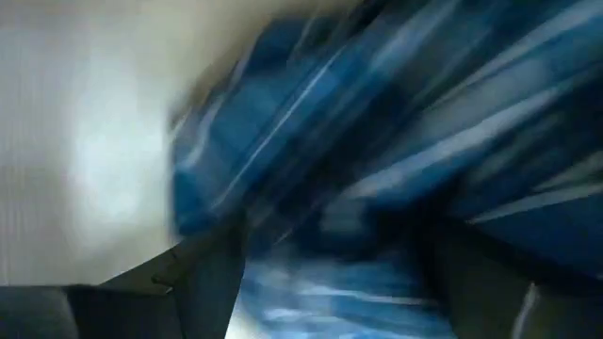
<question>How far are the tips of the gripper jaws from the plaid shirt near (413, 98) (mm)? Just the number.</question>
<answer>49</answer>
